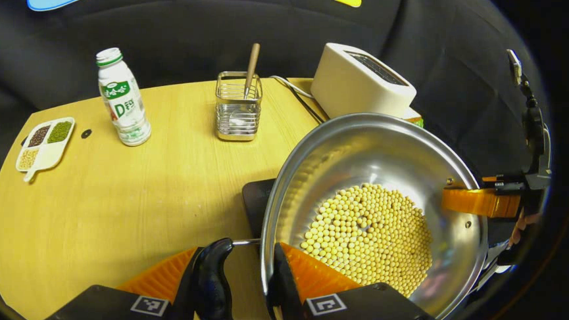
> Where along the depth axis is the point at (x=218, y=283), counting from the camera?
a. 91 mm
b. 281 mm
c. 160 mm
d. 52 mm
a
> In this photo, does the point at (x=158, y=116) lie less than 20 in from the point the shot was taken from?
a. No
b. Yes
b
